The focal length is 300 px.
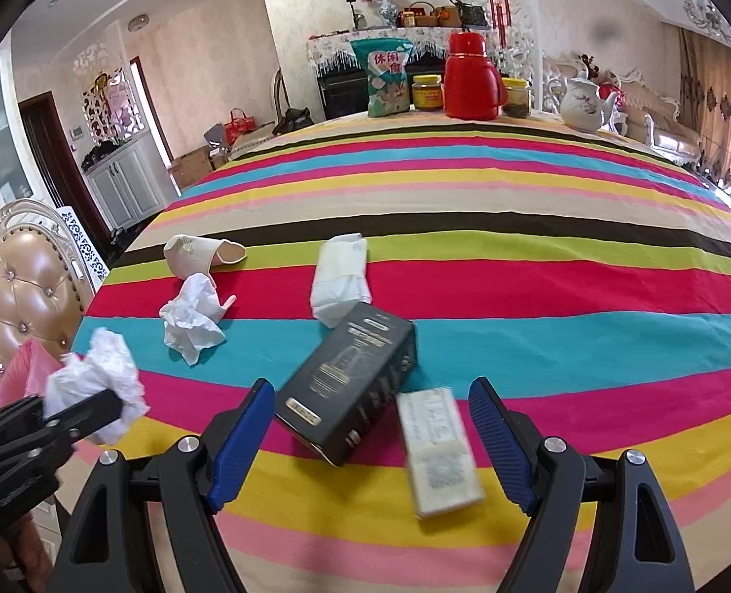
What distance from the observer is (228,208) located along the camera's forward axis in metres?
0.435

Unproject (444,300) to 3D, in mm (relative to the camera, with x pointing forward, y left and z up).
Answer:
(226, -60, -3)

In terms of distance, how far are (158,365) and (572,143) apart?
77.8 cm

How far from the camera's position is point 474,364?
18.2 centimetres

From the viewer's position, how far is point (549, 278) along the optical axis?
222 mm

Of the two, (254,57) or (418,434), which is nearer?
(418,434)

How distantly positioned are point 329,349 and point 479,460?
10.2 centimetres

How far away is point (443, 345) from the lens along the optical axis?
197mm

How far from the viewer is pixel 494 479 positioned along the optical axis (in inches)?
5.03

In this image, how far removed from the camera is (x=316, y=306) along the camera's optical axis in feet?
0.693

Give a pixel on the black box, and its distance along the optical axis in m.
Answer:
(351, 384), 0.143 m

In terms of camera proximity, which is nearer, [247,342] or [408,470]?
[408,470]

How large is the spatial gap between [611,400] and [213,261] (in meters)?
0.366

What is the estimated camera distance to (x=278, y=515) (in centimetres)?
13.1

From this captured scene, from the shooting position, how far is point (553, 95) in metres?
1.752

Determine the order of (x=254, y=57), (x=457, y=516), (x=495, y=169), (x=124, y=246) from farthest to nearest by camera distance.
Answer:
1. (x=254, y=57)
2. (x=124, y=246)
3. (x=495, y=169)
4. (x=457, y=516)

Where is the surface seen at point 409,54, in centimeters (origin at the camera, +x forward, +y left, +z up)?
(61.6, -11.3, 64.7)

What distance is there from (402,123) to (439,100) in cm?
16.7
